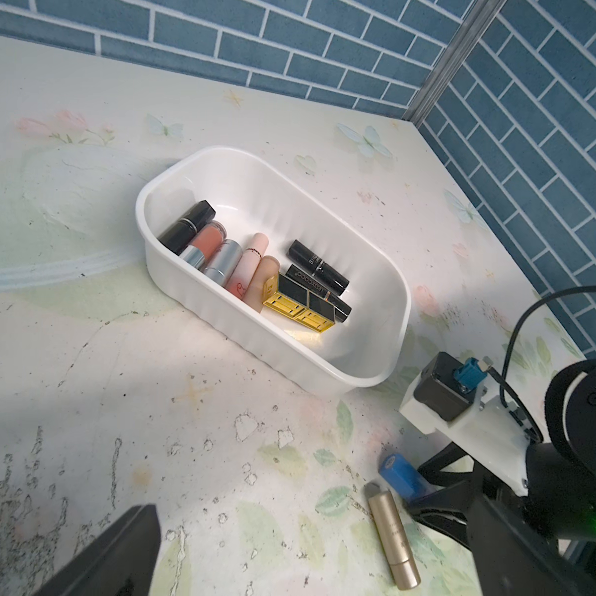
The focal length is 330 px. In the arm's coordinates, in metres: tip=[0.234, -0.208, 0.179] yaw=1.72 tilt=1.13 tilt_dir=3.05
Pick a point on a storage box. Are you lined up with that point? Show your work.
Storage box: pixel (208, 314)
Spot straight below the gripper: (196, 541)
Gap right in the image ≈ -0.024 m, after correcting for the viewing angle (in raw pixels, the point is right of the landing spot)
Gap up in the image ≈ 0.152 m
Image right, in the arm's axes = (cos(yaw), sin(yaw)) = (cos(1.72), sin(1.72)) = (-0.149, 0.989)
Image up, in the arm's axes = (-sin(yaw), cos(yaw)) = (-0.989, -0.149)
Move = gap right × image right + gap up × image up = -0.024 × (-0.149, 0.989) + 0.152 × (-0.989, -0.149) = (-0.147, -0.046) m
New position = tip + move = (0.234, -0.208) + (-0.147, -0.046) = (0.087, -0.254) m
Length of the move = √((-0.147)² + (-0.046)²) = 0.154 m
Lined up (within 0.02 m)? 0.154 ≥ 0.02, so no
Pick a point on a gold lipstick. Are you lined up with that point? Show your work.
Gold lipstick: pixel (392, 537)
Spot straight below the gripper: (196, 541)
Gap right in the image ≈ 0.147 m
Gap up in the image ≈ 0.004 m
Image right, in the arm's axes = (cos(yaw), sin(yaw)) = (cos(1.72), sin(1.72)) = (-0.149, 0.989)
Image up, in the arm's axes = (-sin(yaw), cos(yaw)) = (-0.989, -0.149)
Move = gap right × image right + gap up × image up = 0.147 × (-0.149, 0.989) + 0.004 × (-0.989, -0.149) = (-0.026, 0.145) m
New position = tip + move = (0.234, -0.208) + (-0.026, 0.145) = (0.208, -0.063) m
Length of the move = √((-0.026)² + 0.145²) = 0.147 m
Lined up (within 0.02 m)? 0.147 ≥ 0.02, so no
